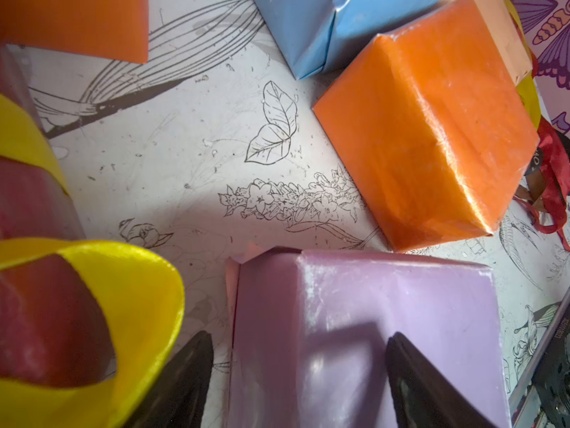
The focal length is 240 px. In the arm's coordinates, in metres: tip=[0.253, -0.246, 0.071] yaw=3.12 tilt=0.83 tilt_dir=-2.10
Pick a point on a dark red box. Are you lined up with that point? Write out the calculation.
Dark red box: at (32, 318)
Spot straight below the gripper: (300, 345)
Gap right in the picture ≈ -0.076 m
Gap up in the picture ≈ 0.017 m
Picture right, in the arm's axes = (cos(yaw), sin(yaw)) = (cos(3.12), sin(3.12)) = (-1.000, 0.022)
Picture up, in the arm's axes = (-sin(yaw), cos(yaw)) = (-0.022, -1.000)
Move = gap right × picture right + gap up × picture up = -0.076 × (-1.000, 0.022) + 0.017 × (-0.022, -1.000) = (0.076, -0.019) m
Goal = tip + move = (0.253, -0.246) + (0.076, -0.019) = (0.329, -0.265) m
Length of the move = √(0.076² + (-0.019)²) = 0.078 m
Lined up (within 0.02 m)? 0.078 ≥ 0.02, so no
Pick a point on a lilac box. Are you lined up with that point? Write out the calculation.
Lilac box: at (358, 296)
Spot straight below the gripper: (300, 345)
Gap right in the picture ≈ 0.017 m
Gap up in the picture ≈ 0.017 m
Picture right, in the arm's axes = (cos(yaw), sin(yaw)) = (cos(3.12), sin(3.12)) = (-1.000, 0.022)
Picture up, in the arm's axes = (-sin(yaw), cos(yaw)) = (-0.022, -1.000)
Move = gap right × picture right + gap up × picture up = 0.017 × (-1.000, 0.022) + 0.017 × (-0.022, -1.000) = (-0.017, -0.017) m
Goal = tip + move = (0.253, -0.246) + (-0.017, -0.017) = (0.236, -0.263) m
Length of the move = √((-0.017)² + (-0.017)²) = 0.024 m
Lined up (within 0.02 m)? 0.024 ≥ 0.02, so no
